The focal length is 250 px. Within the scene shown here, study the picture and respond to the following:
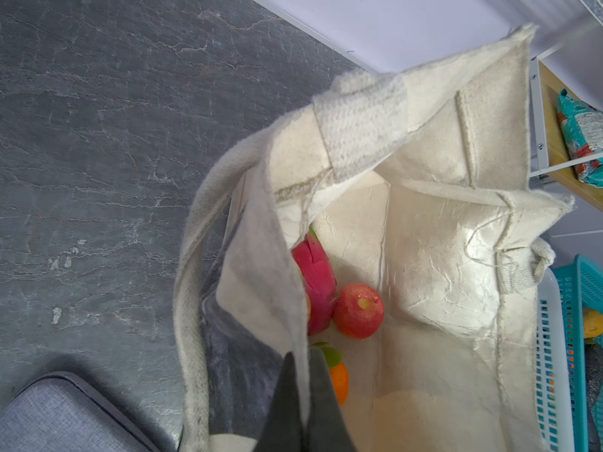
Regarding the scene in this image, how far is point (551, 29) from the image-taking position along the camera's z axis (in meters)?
0.42

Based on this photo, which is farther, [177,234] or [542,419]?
[542,419]

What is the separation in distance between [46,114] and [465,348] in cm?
51.4

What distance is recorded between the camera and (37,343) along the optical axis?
0.771 feet

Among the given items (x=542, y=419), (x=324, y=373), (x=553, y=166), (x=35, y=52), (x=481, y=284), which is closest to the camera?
(x=324, y=373)

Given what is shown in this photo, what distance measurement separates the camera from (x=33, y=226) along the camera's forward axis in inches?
9.74

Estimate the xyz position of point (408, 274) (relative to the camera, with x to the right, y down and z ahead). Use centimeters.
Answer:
(13.1, 5.5, 31.3)

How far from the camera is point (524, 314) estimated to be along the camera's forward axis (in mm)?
248

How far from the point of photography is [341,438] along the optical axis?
0.06 meters

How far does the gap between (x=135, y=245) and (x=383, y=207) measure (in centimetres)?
30.9

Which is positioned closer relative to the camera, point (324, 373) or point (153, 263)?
point (324, 373)

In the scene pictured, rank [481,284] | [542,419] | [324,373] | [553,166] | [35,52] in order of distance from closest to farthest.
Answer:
[324,373]
[481,284]
[35,52]
[553,166]
[542,419]

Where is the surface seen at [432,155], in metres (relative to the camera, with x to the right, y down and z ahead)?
(0.112, -0.056, 0.218)

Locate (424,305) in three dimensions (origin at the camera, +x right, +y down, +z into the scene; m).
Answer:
(0.145, 0.087, 0.302)

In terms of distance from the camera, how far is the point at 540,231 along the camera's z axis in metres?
0.20

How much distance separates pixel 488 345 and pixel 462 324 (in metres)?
0.03

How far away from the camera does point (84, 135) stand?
278 millimetres

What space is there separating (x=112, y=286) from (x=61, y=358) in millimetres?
70

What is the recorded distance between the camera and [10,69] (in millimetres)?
261

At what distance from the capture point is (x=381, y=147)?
0.321ft

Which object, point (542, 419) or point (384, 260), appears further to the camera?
point (542, 419)

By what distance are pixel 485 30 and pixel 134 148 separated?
576mm

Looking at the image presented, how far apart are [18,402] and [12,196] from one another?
17.4 centimetres
